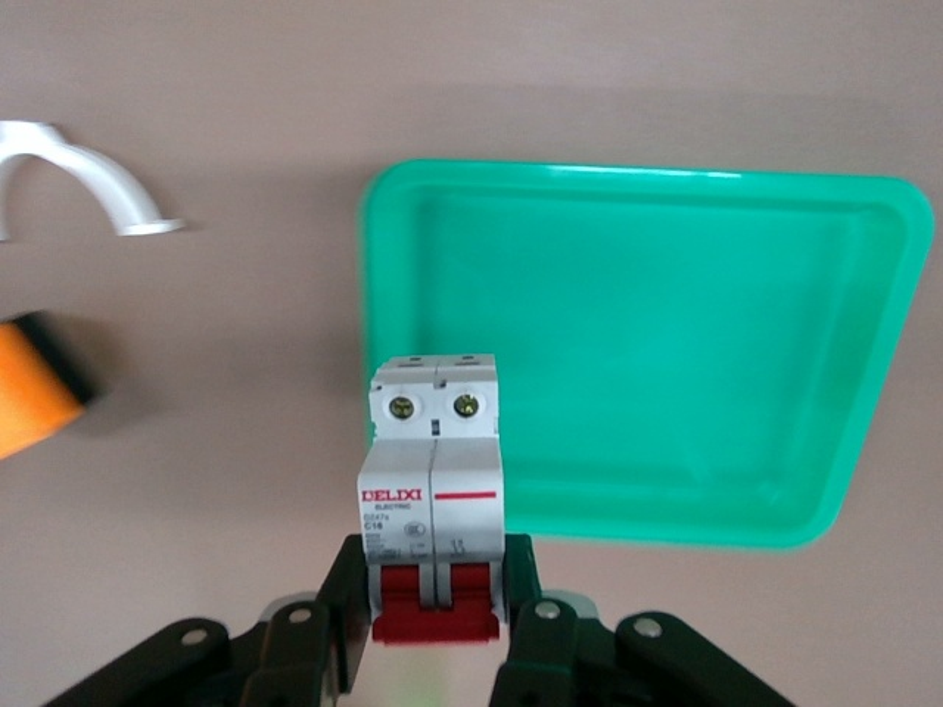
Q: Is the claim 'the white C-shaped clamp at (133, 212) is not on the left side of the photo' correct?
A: No
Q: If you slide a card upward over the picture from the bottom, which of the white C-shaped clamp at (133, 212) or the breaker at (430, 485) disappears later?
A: The white C-shaped clamp
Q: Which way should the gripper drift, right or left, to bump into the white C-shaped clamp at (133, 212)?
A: Left
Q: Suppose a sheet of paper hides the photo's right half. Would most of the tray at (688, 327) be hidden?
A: Yes
